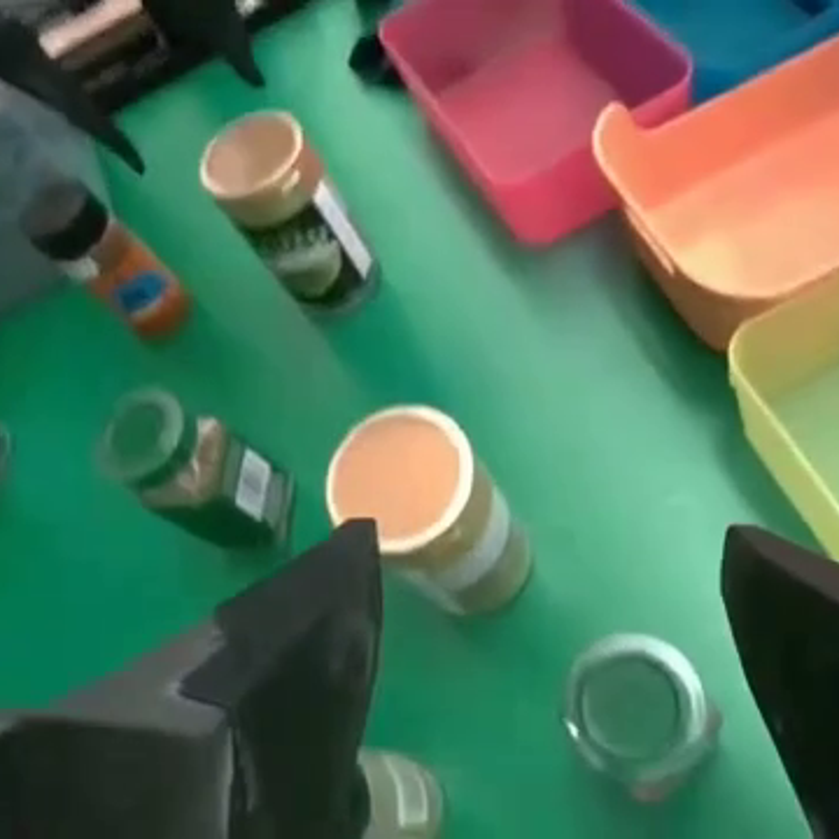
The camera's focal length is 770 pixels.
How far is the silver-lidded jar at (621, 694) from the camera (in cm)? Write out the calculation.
Physical size: about 4.5 cm
Opposite edges: (582, 655), (694, 767)
Size in the image = sqrt((694 - 582)^2 + (767 - 655)^2) = 158 px
Distance from the camera = focal length * physical size / size in the image = 770 * 4.5 / 158 = 21.9 cm
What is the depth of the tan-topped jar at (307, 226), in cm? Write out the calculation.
Physical size: about 11.8 cm
Opposite edges: (227, 125), (362, 295)
Size in the image = sqrt((362 - 227)^2 + (295 - 125)^2) = 217 px
Distance from the camera = focal length * physical size / size in the image = 770 * 11.8 / 217 = 41.9 cm
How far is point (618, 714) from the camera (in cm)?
23.0
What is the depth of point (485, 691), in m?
0.349
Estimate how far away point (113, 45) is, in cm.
66.7
